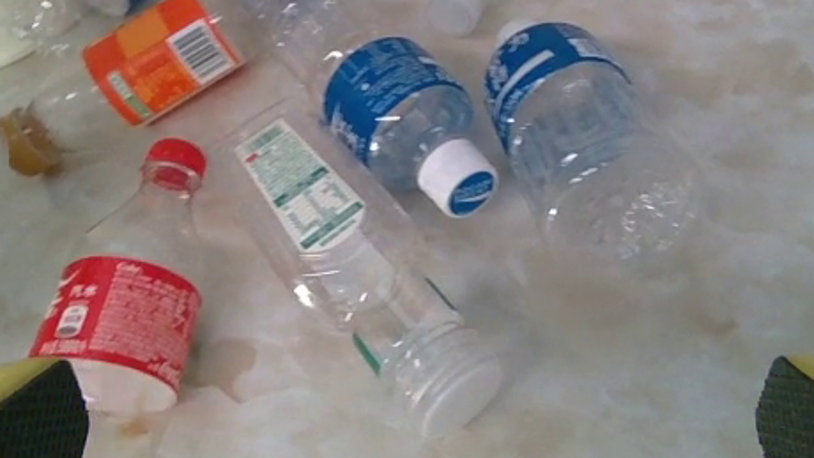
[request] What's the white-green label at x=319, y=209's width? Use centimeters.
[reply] About 3.0 cm.
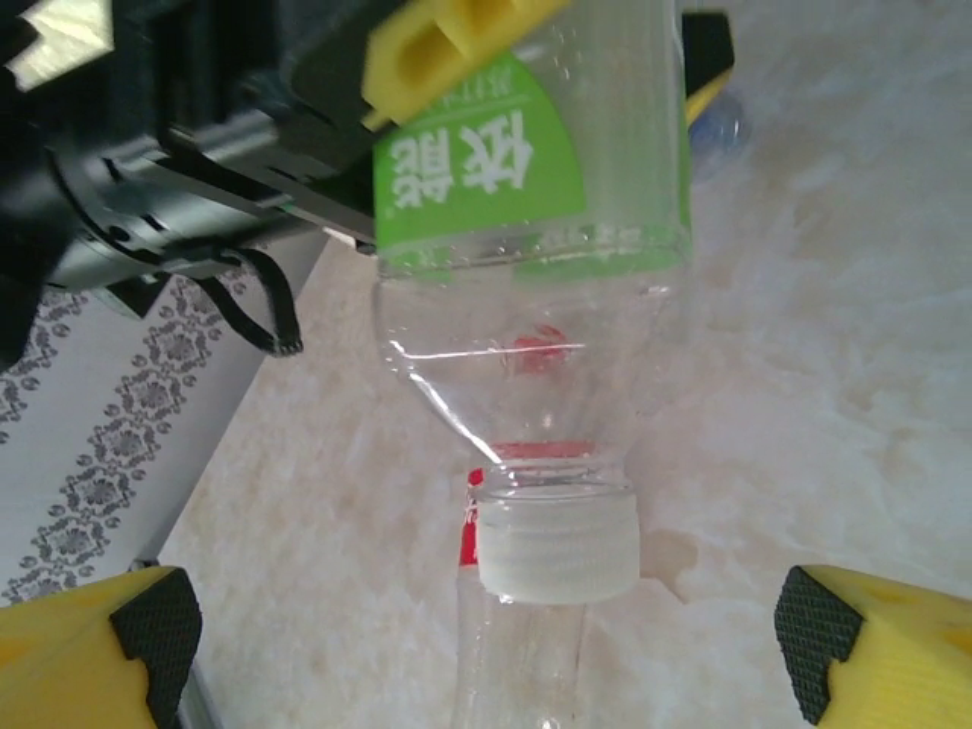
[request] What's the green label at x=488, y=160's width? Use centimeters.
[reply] About 2.4 cm.
